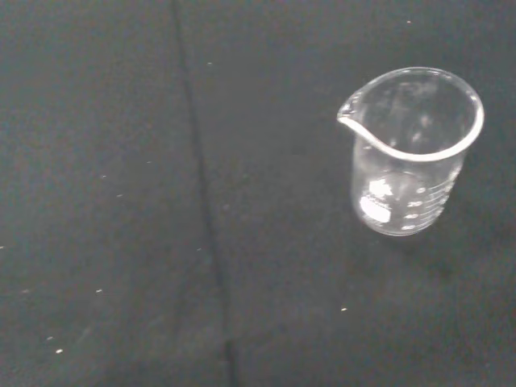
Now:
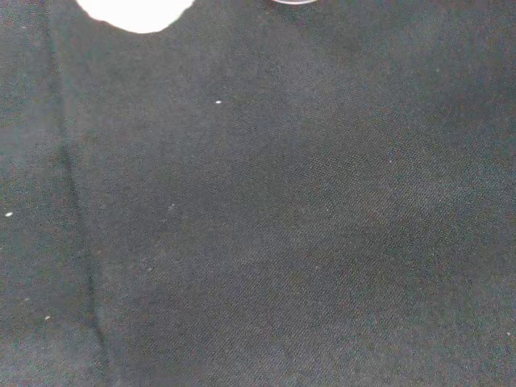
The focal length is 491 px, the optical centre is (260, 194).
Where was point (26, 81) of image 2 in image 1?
[201, 289]
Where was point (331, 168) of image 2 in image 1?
[441, 368]
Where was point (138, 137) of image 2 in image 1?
[284, 335]
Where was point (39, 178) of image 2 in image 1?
[210, 367]
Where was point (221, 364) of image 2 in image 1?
out of view
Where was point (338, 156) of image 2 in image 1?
[445, 357]
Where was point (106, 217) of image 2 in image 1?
out of view
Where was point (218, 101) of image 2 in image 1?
[344, 308]
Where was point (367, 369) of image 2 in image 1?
out of view
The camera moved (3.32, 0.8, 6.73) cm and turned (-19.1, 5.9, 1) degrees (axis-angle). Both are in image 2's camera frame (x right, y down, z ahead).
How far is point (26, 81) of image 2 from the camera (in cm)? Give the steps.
Match in image 1: (201, 289)
Lens distortion: small
With the camera's turn undone = (201, 289) rotated by (19.1, -5.9, -1) degrees = (149, 125)
Disparity in x = 149 − 26 = 123 px
Pixels from centre = 149 − 260 = -111 px
Depth = (focal length × move right − pixels from centre × move ahead) ÷ disparity = (491 × 3.32 − (-111) × 6.73) ÷ 123 = (1630.12 − (-747.03)) ÷ 123 = 2377.15 ÷ 123 = 19.3 cm
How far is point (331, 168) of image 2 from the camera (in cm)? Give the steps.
Match in image 1: (441, 368)
Lens distortion: small
With the camera's turn undone = (441, 368) rotated by (19.1, -5.9, -1) degrees = (378, 192)
Disparity in x = 378 − 331 = 47 px
Pixels from centre = 378 − 260 = 118 px
Depth = (focal length × move right − pixels from centre × move ahead) ÷ disparity = (491 × 3.32 − 118 × 6.73) ÷ 47 = (1630.12 − 794.14) ÷ 47 = 835.98 ÷ 47 = 17.8 cm
